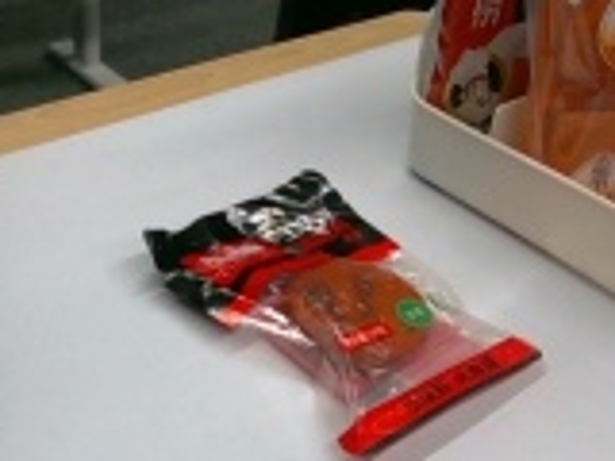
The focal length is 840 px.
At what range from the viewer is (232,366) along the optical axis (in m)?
0.347

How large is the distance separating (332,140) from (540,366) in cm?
20.6

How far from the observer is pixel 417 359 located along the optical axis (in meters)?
0.343

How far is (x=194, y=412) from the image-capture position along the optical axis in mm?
323

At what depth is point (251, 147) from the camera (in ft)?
1.640

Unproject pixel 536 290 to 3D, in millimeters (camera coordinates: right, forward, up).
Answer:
(112, 416, -30)

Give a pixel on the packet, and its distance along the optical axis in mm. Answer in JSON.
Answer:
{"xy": [344, 301], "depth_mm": 355}

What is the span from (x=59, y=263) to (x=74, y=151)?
0.106 metres

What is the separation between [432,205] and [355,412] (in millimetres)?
174

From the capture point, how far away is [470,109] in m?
0.457

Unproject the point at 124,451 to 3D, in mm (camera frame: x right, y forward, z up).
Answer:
(-68, 303, -82)

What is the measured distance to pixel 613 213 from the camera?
39.2 centimetres

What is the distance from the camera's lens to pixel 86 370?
33.4 centimetres

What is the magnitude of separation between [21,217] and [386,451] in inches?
8.61

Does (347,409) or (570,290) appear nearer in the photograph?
(347,409)

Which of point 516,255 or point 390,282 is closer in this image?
point 390,282

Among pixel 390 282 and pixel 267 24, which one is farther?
pixel 267 24

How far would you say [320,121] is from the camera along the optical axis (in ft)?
1.766
